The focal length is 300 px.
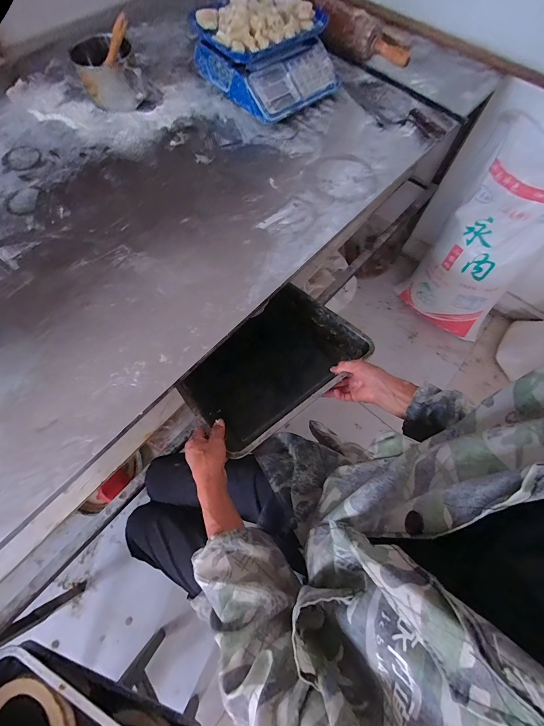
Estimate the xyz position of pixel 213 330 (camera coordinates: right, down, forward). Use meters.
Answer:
(-0.103, -0.057, 0.531)

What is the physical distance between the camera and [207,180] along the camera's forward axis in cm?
67.7

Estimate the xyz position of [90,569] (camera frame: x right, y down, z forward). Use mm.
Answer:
(-651, 738, 1081)

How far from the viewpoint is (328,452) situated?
0.559m

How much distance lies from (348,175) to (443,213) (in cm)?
81.6

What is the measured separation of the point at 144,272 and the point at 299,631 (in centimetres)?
59.8

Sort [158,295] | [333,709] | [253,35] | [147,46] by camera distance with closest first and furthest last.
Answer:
[333,709], [158,295], [253,35], [147,46]

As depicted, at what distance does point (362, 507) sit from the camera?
0.359m

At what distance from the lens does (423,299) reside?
51.63 inches

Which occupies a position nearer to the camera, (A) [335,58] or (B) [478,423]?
(B) [478,423]

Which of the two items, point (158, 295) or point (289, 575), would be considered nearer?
point (289, 575)

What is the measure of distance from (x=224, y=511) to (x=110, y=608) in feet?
3.224

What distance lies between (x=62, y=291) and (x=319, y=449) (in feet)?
1.881

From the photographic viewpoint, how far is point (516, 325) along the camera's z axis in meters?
1.286

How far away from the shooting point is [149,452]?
3.954 feet

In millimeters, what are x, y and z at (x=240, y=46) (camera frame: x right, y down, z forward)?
(-68, -690, 659)

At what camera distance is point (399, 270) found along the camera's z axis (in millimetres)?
1513

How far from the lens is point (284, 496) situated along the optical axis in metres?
0.557

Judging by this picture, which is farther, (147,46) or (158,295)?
(147,46)

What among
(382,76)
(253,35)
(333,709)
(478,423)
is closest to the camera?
(333,709)

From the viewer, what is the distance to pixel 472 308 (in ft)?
4.147

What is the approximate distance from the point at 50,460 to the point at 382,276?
4.778ft

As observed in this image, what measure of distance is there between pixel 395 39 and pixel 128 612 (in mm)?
1926
